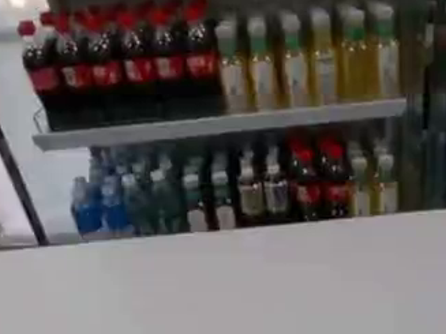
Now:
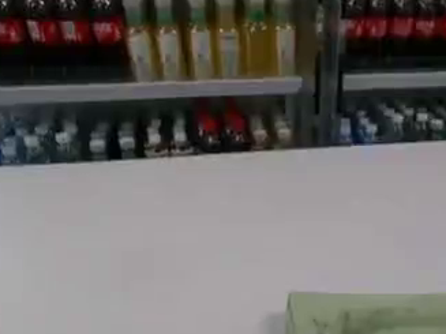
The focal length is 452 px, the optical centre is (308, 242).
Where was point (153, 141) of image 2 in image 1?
[245, 174]
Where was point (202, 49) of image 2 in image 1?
[297, 75]
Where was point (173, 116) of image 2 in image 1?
[266, 146]
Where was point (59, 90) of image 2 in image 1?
[154, 128]
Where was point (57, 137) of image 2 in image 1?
[152, 174]
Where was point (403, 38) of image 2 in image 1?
out of view
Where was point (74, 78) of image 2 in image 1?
[168, 115]
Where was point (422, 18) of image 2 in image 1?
out of view
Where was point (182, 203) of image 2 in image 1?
[275, 303]
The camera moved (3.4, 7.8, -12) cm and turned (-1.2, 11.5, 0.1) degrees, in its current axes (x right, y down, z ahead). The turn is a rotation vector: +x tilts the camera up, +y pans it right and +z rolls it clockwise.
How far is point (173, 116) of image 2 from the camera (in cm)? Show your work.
In image 1: (266, 146)
Lens distortion: small
Without the rotation = (266, 146) rotated by (1.2, -11.5, -0.1) degrees = (171, 132)
Disparity in y = 132 - 116 = 16 px
Pixels from centre = 132 - 242 = -110 px
Depth = (focal length * move down - pixels from centre * move ahead) / disparity = (452 * 7.8 - (-110) * (-12)) / 16 = (3525.6 - 1320) / 16 = 2205.6 / 16 = 137.8 cm
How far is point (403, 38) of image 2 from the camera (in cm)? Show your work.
In image 1: out of view, so can't triangulate
Depth ≈ 126.5 cm
